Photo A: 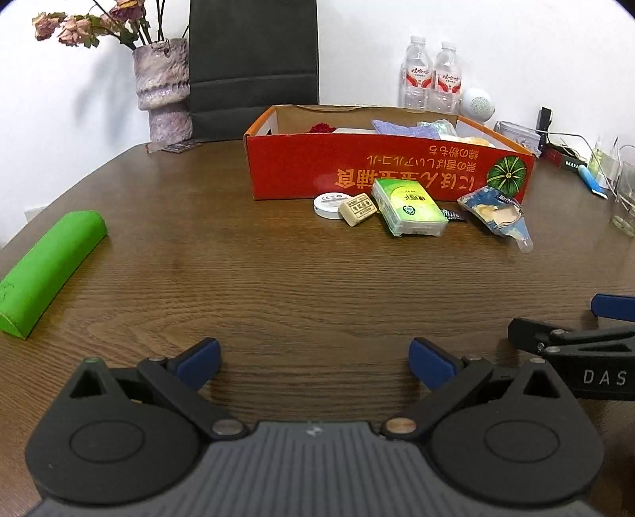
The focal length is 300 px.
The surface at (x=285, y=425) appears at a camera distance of 6.0 cm.
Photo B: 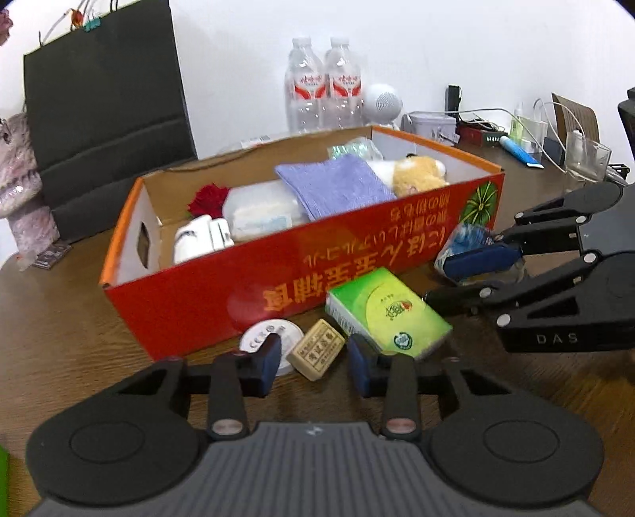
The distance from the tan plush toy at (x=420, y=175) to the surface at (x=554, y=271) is 17.9 cm.
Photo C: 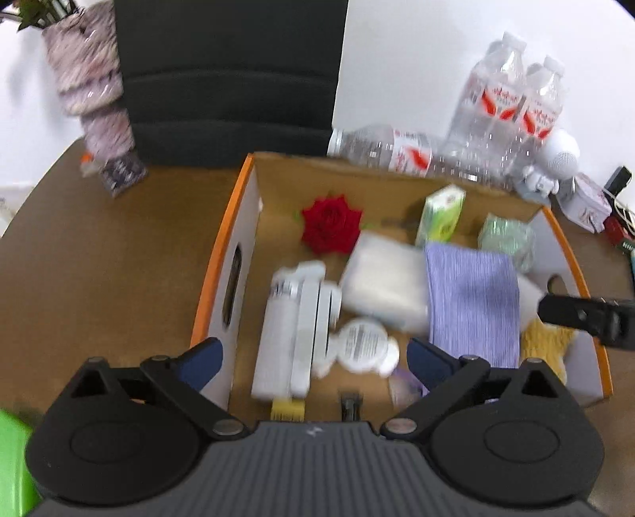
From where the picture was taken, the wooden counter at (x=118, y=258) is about 25.6 cm away.
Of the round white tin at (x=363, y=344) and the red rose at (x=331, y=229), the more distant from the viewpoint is the red rose.
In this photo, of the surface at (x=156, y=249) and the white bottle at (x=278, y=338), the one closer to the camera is the white bottle at (x=278, y=338).
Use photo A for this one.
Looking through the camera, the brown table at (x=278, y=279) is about 20.5 cm away.
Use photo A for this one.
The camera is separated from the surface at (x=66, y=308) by 17.6 cm.
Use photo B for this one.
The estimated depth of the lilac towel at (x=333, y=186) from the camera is 29.1 cm.
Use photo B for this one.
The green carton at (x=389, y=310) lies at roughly 16.7 cm from the camera.
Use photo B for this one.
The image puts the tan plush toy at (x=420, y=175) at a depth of 26.2 cm.
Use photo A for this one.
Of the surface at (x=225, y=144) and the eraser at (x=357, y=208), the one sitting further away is the surface at (x=225, y=144).
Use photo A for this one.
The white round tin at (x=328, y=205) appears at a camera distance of 27.1 cm.
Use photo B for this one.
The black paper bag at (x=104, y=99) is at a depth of 27.6 cm.
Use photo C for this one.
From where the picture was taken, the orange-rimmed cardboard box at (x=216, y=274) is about 17.8 cm away.
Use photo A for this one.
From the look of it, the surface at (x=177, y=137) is 54.3 cm from the camera.
